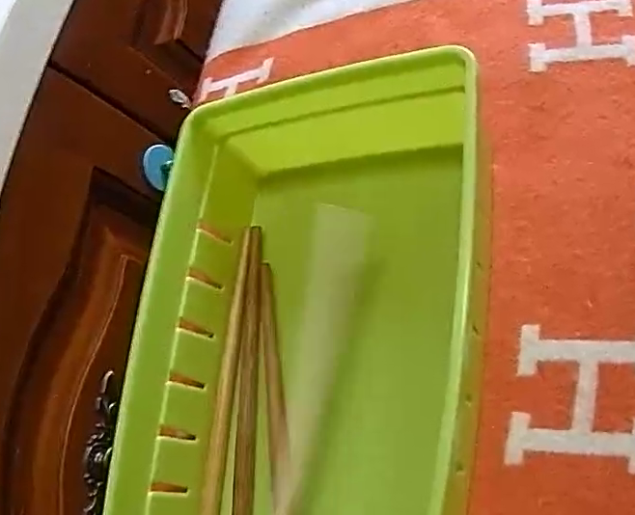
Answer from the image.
Camera-to-point at x=320, y=462 range? Answer in centimetres.
19.4 cm
Of the point at x=49, y=296 and the point at x=142, y=455, which sits deeper in the scene?
The point at x=49, y=296
31 cm: is the point at x=473, y=111 farther than that from the camera? True or false?
False
